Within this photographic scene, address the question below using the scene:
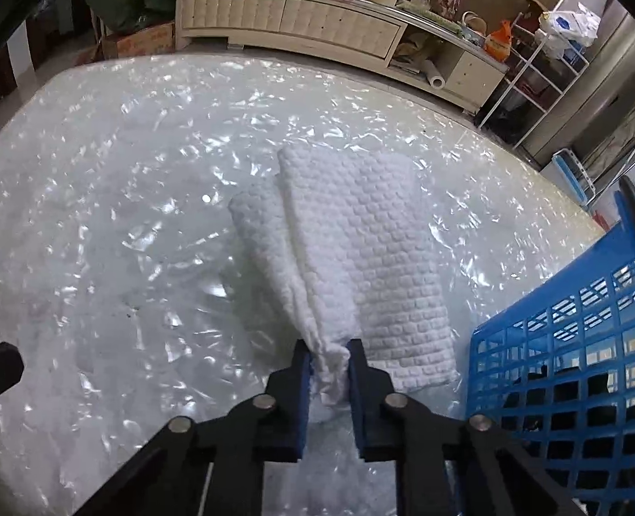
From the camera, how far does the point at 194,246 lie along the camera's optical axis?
0.149m

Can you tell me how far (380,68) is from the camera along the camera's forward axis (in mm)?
1152

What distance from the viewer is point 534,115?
3.738 feet

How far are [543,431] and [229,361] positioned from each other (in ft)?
0.519

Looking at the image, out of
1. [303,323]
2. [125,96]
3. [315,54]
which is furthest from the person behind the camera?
[315,54]

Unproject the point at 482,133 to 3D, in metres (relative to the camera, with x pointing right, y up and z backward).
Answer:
(0.926, 0.735, -1.264)

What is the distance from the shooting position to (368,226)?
0.134 metres

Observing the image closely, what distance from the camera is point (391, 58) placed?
113.3cm

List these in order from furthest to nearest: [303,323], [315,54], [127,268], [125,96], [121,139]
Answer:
1. [315,54]
2. [125,96]
3. [121,139]
4. [127,268]
5. [303,323]

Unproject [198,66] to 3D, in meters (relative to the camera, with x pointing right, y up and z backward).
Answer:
(-0.139, 0.225, -0.244)

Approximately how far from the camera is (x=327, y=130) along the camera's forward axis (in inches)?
8.72

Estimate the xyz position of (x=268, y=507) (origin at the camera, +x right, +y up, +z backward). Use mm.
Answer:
(-26, -121, -93)

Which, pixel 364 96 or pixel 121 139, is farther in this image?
pixel 364 96

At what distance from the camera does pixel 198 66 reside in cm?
24.4

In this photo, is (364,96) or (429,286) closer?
(429,286)

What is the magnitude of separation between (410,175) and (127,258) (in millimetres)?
171

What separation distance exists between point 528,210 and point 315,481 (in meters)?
0.338

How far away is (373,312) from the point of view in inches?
4.88

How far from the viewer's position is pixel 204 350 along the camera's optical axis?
0.125 meters

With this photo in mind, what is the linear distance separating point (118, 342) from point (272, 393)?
97mm

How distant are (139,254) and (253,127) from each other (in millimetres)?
133

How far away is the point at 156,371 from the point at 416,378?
0.426ft

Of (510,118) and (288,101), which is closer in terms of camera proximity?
(288,101)
